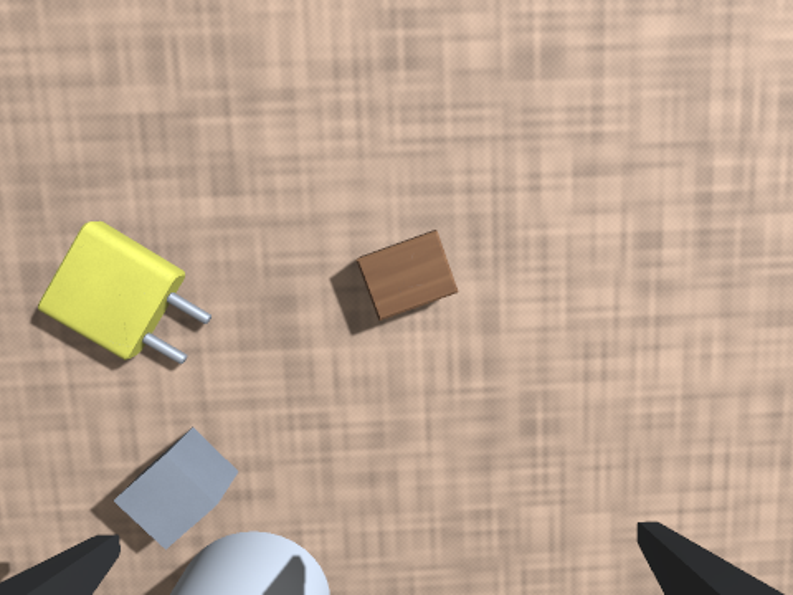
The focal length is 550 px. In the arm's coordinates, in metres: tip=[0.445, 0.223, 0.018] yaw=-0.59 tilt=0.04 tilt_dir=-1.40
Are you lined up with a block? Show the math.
Block: pixel (407, 275)
Where the gripper would land: (391, 378)
Error right in the image ≈ 0.008 m
Error up in the image ≈ 0.044 m
Image right, in the arm's axes = (cos(yaw), sin(yaw)) = (cos(-0.59), sin(-0.59)) = (0.831, -0.556)
Image up, in the arm's axes = (-sin(yaw), cos(yaw)) = (0.556, 0.831)
Move = error right × image right + error up × image up = 0.008 × (0.831, -0.556) + 0.044 × (0.556, 0.831) = (0.031, 0.032) m
New position = tip + move = (0.445, 0.223) + (0.031, 0.032) = (0.476, 0.255) m
Length of the move = √(0.031² + 0.032²) = 0.045 m
Lined up (within 0.02 m)? 0.045 ≥ 0.02, so no
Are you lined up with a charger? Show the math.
Charger: pixel (116, 293)
Where the gripper would land: (391, 378)
Error right in the image ≈ -0.101 m
Error up in the image ≈ 0.039 m
Image right, in the arm's axes = (cos(yaw), sin(yaw)) = (cos(-0.59), sin(-0.59)) = (0.831, -0.556)
Image up, in the arm's axes = (-sin(yaw), cos(yaw)) = (0.556, 0.831)
Move = error right × image right + error up × image up = -0.101 × (0.831, -0.556) + 0.039 × (0.556, 0.831) = (-0.062, 0.089) m
New position = tip + move = (0.445, 0.223) + (-0.062, 0.089) = (0.383, 0.312) m
Length of the move = √((-0.062)² + 0.089²) = 0.108 m
Lined up (within 0.02 m)? 0.108 ≥ 0.02, so no
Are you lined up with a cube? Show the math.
Cube: pixel (177, 488)
Where the gripper would land: (391, 378)
Error right in the image ≈ -0.079 m
Error up in the image ≈ -0.033 m
Image right, in the arm's axes = (cos(yaw), sin(yaw)) = (cos(-0.59), sin(-0.59)) = (0.831, -0.556)
Image up, in the arm's axes = (-sin(yaw), cos(yaw)) = (0.556, 0.831)
Move = error right × image right + error up × image up = -0.079 × (0.831, -0.556) + (-0.033) × (0.556, 0.831) = (-0.084, 0.017) m
New position = tip + move = (0.445, 0.223) + (-0.084, 0.017) = (0.361, 0.240) m
Length of the move = √((-0.084)² + 0.017²) = 0.086 m
Lined up (within 0.02 m)? 0.086 ≥ 0.02, so no
